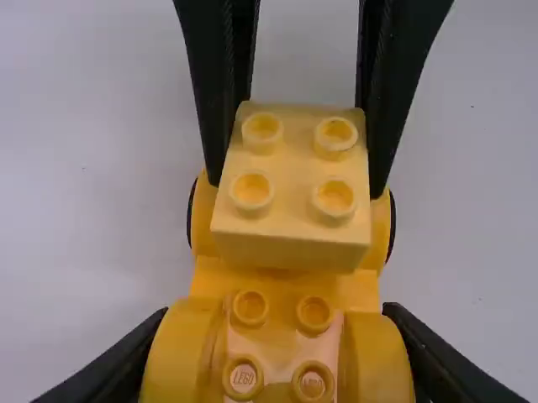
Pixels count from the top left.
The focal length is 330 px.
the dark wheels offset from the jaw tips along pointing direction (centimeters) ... 1.7
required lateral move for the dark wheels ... right
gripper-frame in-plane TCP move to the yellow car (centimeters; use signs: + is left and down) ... [-0.2, -1.3]
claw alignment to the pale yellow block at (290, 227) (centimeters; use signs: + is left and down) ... [-0.3, -3.7]
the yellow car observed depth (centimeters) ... 9.1
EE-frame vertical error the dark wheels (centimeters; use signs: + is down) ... -2.2
